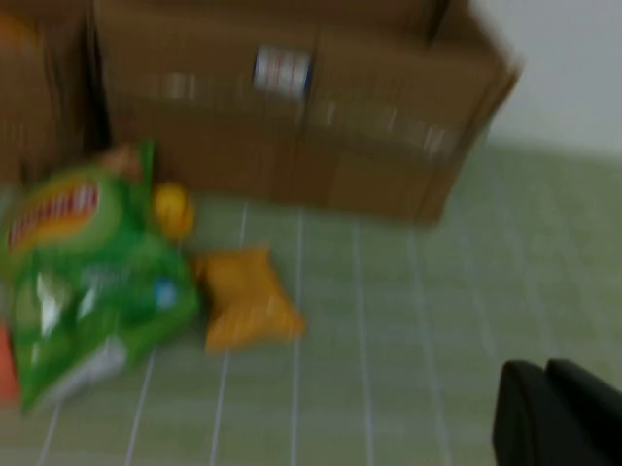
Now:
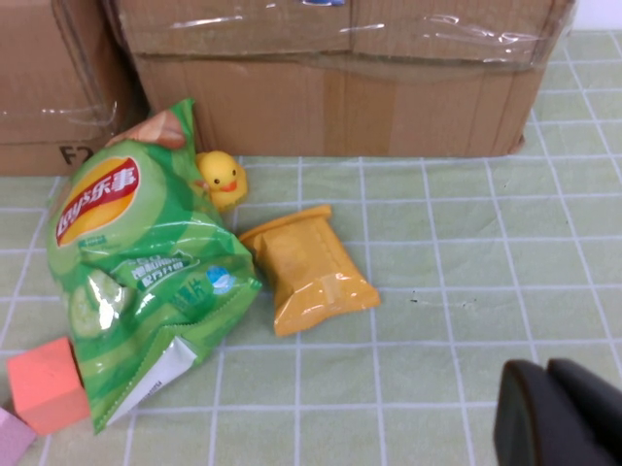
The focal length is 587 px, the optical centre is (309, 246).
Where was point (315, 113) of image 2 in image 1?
[265, 162]
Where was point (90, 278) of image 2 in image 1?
[39, 279]
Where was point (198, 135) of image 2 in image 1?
[155, 167]
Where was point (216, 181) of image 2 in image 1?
[168, 210]
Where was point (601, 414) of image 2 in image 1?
on the gripper
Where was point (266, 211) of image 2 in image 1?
[210, 243]
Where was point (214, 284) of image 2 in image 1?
[156, 295]
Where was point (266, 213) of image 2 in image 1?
[210, 245]
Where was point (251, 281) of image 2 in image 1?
[191, 294]
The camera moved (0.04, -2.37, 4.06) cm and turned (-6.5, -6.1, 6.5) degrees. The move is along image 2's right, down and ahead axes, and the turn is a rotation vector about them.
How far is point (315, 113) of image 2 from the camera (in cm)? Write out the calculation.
Match in image 1: (265, 162)
Lens distortion: small
Corrected for the turn = (265, 162) rotated by (6.5, 6.1, -6.5) degrees = (314, 95)
Shift in y = 95 - 113 = -18 px
Pixels from centre = 95 - 246 = -151 px
Depth = (focal length · move down - pixels from centre · move ahead) / shift = (587 · (-2.37) - (-151) · 4.06) / (-18) = (-1391.19 - (-613.06)) / (-18) = -778.13 / (-18) = 43.2 cm
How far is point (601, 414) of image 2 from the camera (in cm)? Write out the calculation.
Match in image 1: it moves with the camera, so can't triangulate
Depth by eye ≈ 9.4 cm
